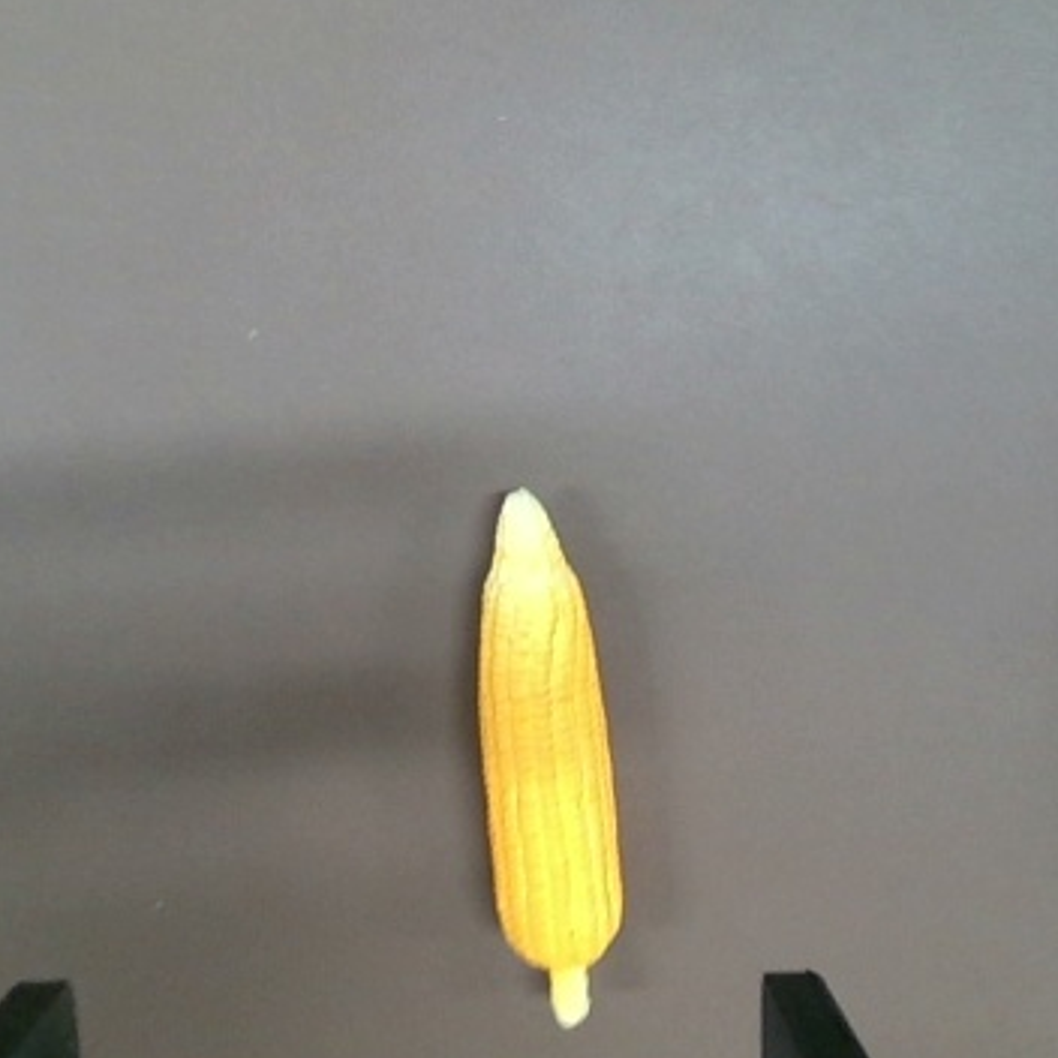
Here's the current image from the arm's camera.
Judging from the image, the corn is about 8.6 in long.
The real-world width of the corn is close to 1.9 in.
